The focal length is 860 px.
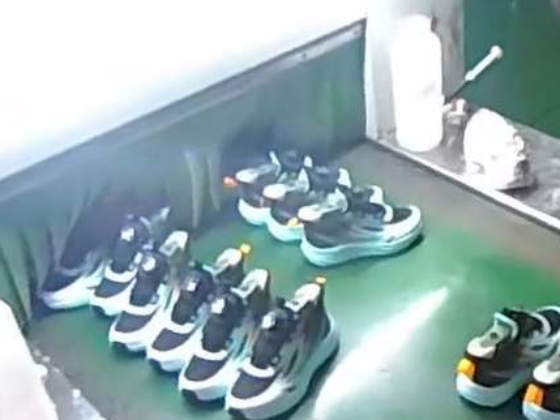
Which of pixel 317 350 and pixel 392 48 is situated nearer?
pixel 317 350

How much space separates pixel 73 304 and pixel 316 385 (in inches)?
17.42

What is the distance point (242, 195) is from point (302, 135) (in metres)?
0.18

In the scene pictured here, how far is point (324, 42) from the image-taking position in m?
1.60

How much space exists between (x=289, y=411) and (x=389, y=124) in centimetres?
70.3

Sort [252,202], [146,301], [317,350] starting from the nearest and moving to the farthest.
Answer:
[317,350] → [146,301] → [252,202]

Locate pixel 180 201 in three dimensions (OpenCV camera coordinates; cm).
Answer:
(-17.0, -1.3, 153.2)

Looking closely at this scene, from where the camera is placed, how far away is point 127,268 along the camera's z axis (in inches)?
58.21

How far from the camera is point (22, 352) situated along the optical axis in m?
1.17

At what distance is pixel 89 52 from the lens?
53.29 inches

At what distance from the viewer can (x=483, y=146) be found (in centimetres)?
164.3

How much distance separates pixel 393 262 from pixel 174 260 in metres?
0.38

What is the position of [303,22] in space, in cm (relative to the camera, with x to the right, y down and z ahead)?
(4.5, -33.2, 155.9)

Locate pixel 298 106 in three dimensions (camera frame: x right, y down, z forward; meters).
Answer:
(0.037, -0.193, 1.635)

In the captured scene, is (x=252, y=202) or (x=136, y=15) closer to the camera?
(x=136, y=15)

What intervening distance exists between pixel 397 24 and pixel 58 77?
647mm

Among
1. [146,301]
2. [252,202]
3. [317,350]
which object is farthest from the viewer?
[252,202]

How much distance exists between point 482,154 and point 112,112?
688mm

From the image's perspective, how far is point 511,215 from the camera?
149.8 cm

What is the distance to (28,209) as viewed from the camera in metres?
1.36

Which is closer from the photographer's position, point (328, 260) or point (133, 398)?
point (133, 398)

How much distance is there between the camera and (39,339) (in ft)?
4.75

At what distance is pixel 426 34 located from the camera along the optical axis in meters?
1.63
